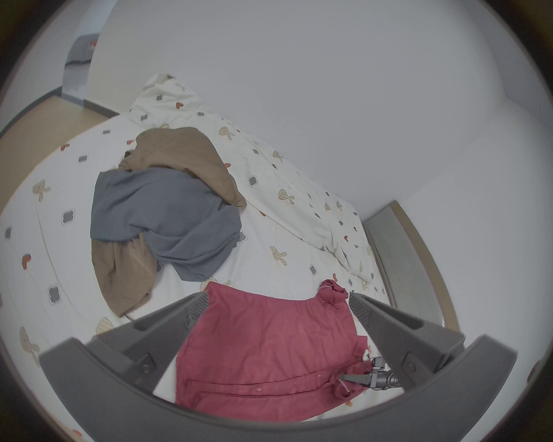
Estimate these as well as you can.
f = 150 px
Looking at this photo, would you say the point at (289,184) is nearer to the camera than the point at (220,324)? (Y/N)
N
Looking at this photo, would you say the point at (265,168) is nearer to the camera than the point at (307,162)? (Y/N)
Y
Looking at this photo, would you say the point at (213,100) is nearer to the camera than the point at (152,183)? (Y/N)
N
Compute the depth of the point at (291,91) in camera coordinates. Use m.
roughly 0.648 meters
